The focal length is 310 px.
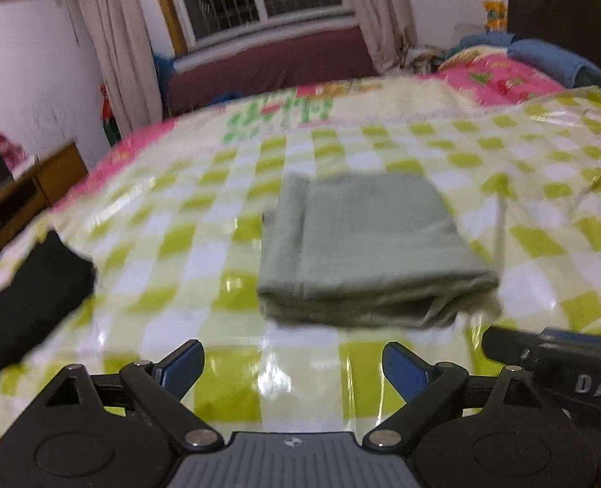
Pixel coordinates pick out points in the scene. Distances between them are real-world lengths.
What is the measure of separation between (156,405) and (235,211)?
1.242ft

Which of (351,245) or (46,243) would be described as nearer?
(351,245)

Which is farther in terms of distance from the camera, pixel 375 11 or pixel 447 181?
pixel 375 11

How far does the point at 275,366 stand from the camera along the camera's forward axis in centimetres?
20.9

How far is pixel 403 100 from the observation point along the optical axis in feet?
2.554

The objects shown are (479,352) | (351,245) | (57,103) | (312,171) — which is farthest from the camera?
(57,103)

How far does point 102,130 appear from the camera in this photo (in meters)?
2.057

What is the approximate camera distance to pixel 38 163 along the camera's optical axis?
1.075m

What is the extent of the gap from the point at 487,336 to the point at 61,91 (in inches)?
101.65

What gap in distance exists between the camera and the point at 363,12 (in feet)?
5.295

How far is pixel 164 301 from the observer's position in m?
0.302

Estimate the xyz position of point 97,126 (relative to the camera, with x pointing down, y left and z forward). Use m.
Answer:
(-0.990, 1.606, 1.993)

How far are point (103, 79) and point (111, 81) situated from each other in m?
0.242

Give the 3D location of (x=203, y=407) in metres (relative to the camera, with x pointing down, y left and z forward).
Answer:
(0.117, 0.070, 0.195)

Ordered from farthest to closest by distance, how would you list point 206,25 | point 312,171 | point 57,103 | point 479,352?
point 206,25 > point 57,103 > point 312,171 > point 479,352

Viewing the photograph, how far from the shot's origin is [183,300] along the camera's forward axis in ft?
0.971

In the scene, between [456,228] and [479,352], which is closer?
[479,352]

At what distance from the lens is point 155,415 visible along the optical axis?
0.199 feet

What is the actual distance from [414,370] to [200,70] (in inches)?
95.16

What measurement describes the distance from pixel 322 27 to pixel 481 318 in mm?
2265

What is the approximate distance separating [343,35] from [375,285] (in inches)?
83.66

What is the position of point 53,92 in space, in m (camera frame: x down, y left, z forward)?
(-1.125, 1.704, 1.484)

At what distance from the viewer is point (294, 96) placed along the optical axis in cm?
109.3
